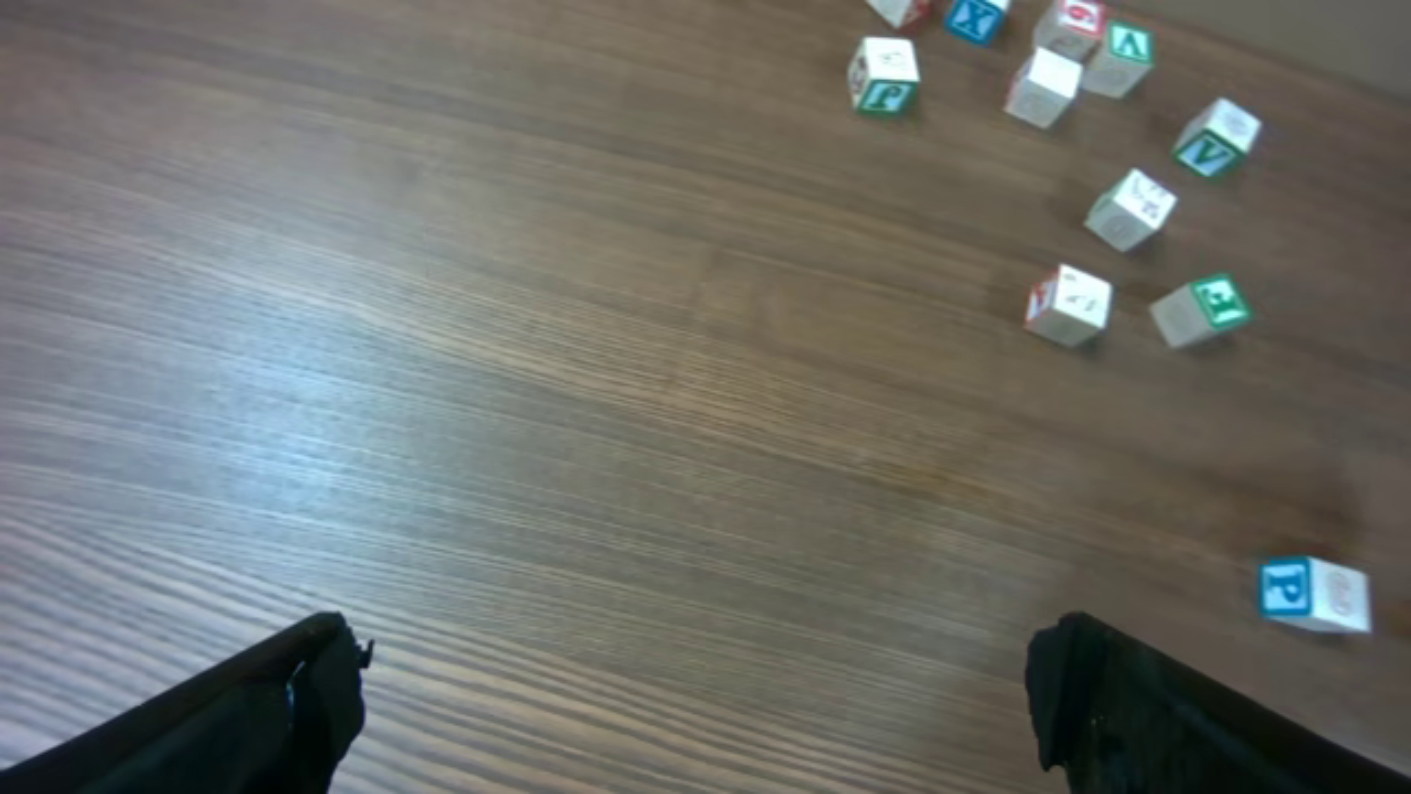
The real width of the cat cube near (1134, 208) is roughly 0.037 m.
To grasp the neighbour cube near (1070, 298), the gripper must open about 0.041 m.
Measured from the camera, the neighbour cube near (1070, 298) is 0.386 m away.
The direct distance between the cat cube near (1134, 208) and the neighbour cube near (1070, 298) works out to 0.080 m.
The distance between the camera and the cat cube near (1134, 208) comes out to 0.412 m.
